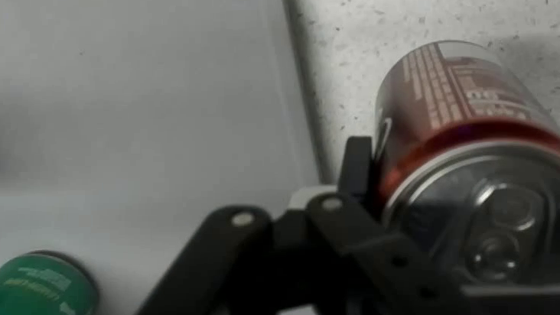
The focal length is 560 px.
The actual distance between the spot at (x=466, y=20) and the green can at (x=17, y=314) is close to 26.5 cm.
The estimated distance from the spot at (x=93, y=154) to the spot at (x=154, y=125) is 3.9 cm.
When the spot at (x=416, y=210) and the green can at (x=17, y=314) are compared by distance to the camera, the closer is the spot at (x=416, y=210).
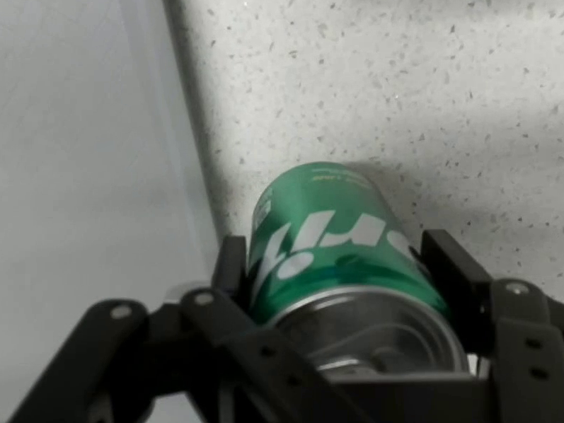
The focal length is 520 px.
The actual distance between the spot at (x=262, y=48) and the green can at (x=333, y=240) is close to 10.7 cm.
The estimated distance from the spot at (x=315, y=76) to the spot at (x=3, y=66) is 12.9 cm.
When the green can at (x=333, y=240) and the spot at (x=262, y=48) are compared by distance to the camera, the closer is the green can at (x=333, y=240).
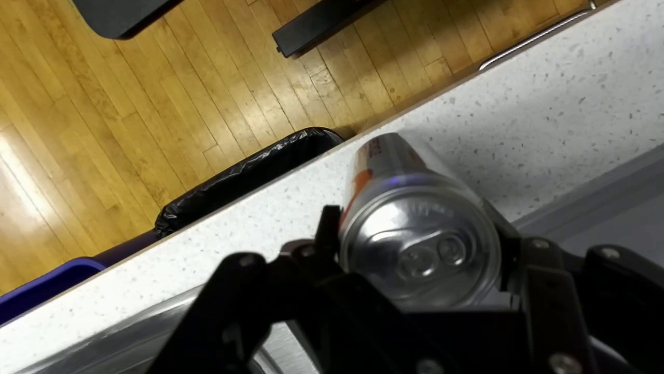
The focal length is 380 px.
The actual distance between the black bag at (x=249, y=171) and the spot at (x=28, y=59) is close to 100.3 cm.
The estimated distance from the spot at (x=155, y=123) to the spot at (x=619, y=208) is 114.2 cm.
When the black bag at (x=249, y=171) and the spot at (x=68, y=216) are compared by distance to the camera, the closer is the black bag at (x=249, y=171).
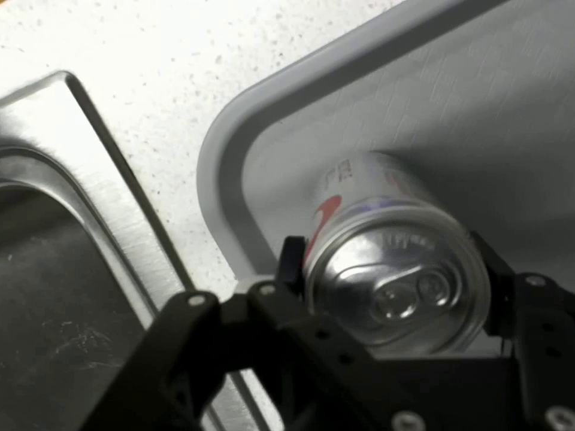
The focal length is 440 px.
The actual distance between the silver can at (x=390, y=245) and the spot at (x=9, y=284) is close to 26.5 cm.
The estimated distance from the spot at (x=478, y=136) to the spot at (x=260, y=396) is 20.2 cm.
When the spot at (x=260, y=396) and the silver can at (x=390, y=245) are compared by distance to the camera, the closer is the silver can at (x=390, y=245).
